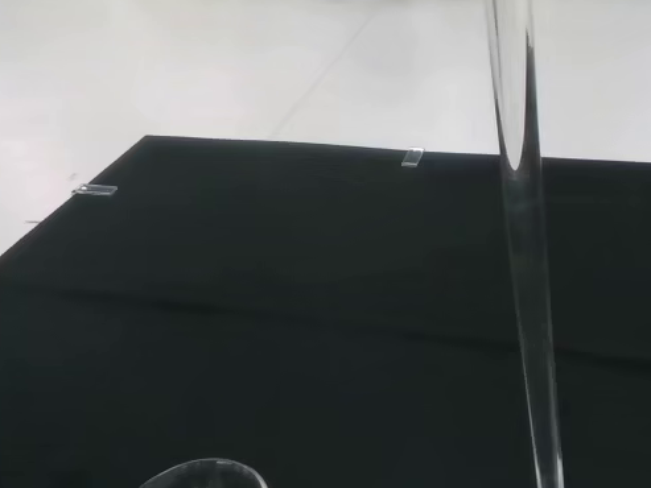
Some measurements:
Which is closer to the camera if you compare the spot at [37, 103] and the spot at [571, 371]? Answer in a sentence.
Between the spot at [37, 103] and the spot at [571, 371], the one more in the foreground is the spot at [571, 371].
What is the direct line distance between the spot at [464, 66] and the spot at [349, 78], in meters? Answer in a sentence.
distance from the spot at [464, 66] to the spot at [349, 78] is roughly 0.4 metres
Measure how far the spot at [29, 90] and the spot at [478, 418] are from each other. Measure in meters. Answer in a sentence.
The estimated distance from the spot at [478, 418] to the spot at [29, 90] is 3.0 metres.
Say how far the spot at [366, 136] is from the spot at [37, 103]. Measure in meters. Answer in a sentence.
As the crow flies, the spot at [366, 136] to the spot at [37, 103] is 1.3 metres.
camera distance: the spot at [366, 136] less than the spot at [464, 66]?
Yes
what depth is the spot at [478, 418] at
Measure in meters. Answer in a sentence.
The estimated depth of the spot at [478, 418] from the camera is 0.5 metres.
